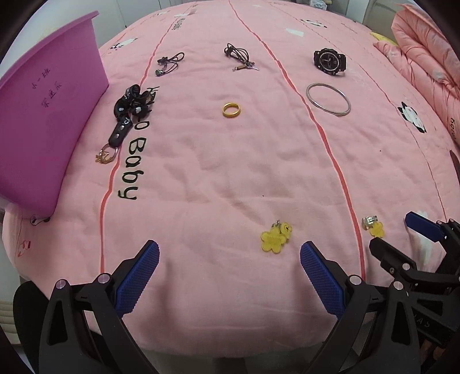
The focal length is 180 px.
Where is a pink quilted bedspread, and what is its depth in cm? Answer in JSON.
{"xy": [230, 178], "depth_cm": 16.0}
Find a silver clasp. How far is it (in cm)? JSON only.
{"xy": [369, 221], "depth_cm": 13.4}
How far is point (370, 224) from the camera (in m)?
0.133
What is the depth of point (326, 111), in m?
0.193
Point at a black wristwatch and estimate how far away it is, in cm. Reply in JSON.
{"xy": [329, 61], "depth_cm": 21.9}
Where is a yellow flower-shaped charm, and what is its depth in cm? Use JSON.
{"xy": [276, 237], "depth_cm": 13.7}
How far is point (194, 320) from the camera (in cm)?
11.3
